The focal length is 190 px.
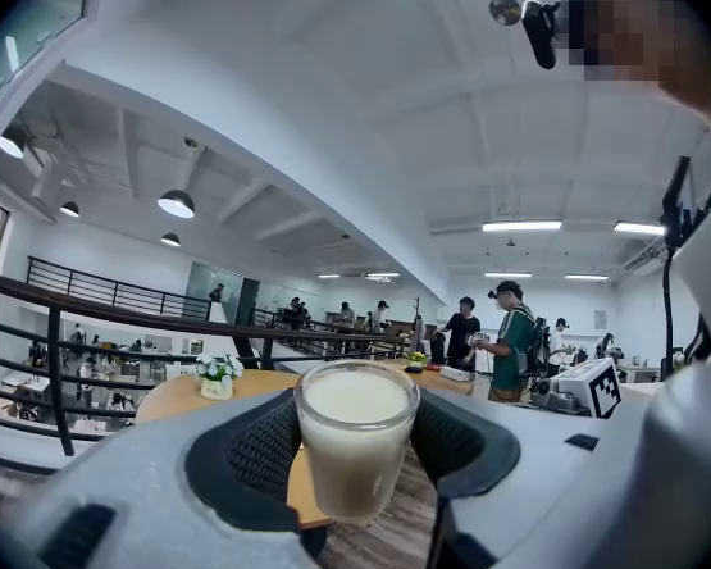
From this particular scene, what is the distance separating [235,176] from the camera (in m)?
3.457

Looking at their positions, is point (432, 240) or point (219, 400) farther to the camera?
point (432, 240)

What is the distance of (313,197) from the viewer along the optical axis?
1613mm

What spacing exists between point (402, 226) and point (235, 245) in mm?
5883

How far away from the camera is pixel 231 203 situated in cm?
451.3

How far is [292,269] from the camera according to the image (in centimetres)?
751.2

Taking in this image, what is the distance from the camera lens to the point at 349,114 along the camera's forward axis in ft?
6.338

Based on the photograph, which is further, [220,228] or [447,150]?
[220,228]

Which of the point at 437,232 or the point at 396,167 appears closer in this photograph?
the point at 396,167

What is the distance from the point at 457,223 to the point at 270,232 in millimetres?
5381

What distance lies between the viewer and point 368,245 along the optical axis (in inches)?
97.69

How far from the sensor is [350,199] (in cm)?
196.1

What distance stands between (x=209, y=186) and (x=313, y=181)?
417.6cm

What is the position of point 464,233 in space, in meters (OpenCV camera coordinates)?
(2.501, -1.183, 4.052)

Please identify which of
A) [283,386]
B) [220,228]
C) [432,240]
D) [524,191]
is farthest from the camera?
[220,228]

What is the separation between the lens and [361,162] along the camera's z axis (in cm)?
213.9

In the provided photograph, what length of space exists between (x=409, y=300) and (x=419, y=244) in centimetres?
293.1

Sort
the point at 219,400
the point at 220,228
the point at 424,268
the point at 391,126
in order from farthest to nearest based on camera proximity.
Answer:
the point at 220,228
the point at 424,268
the point at 391,126
the point at 219,400

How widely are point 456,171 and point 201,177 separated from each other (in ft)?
17.079

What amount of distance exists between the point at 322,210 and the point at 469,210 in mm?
3170

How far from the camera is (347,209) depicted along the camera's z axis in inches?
75.86

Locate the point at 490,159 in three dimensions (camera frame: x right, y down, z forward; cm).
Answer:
(194.1, -183.1, 220.0)

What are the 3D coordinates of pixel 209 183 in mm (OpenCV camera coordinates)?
(-3464, -2435, 3677)
